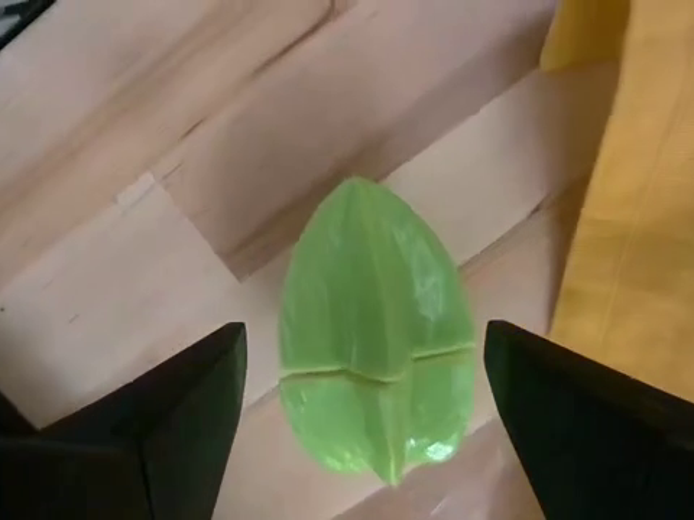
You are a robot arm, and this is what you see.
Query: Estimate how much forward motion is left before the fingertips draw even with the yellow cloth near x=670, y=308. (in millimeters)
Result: 22
